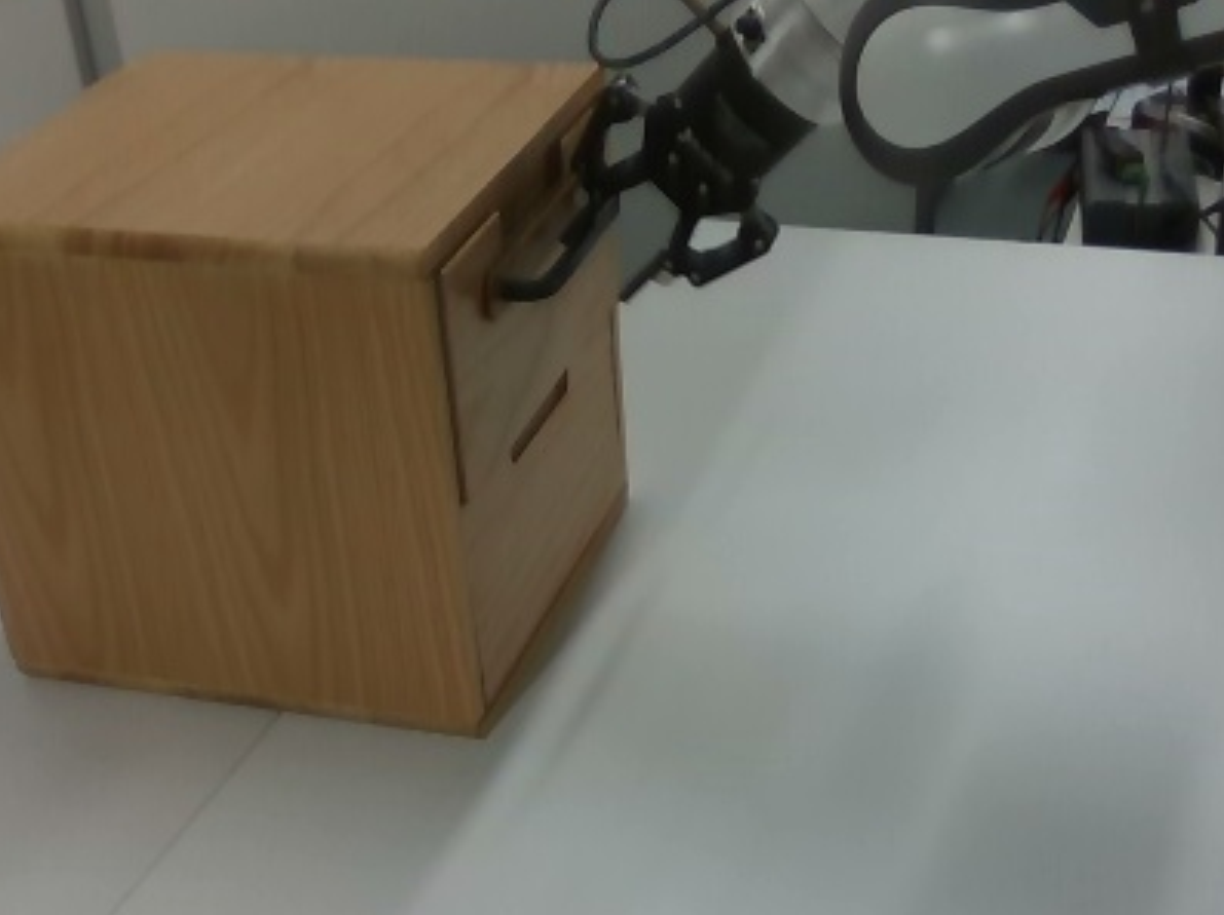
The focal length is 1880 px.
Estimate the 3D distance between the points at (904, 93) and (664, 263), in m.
0.278
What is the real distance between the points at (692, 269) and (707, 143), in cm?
9.8
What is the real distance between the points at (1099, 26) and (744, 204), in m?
0.296
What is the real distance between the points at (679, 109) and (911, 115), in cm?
21.4
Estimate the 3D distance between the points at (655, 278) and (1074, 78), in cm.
35.3
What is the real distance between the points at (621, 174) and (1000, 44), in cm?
30.1
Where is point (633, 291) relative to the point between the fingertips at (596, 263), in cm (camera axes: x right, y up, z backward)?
2.4, -2.0, 0.8
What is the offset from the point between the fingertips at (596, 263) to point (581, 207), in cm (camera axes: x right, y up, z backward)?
-1.0, 2.8, 2.9
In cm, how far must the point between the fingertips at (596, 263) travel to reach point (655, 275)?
4.2
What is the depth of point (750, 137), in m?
1.090
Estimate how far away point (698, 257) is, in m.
1.187
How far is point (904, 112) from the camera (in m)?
0.932
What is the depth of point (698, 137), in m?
1.100
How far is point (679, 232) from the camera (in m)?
1.162
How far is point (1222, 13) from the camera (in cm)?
86.6
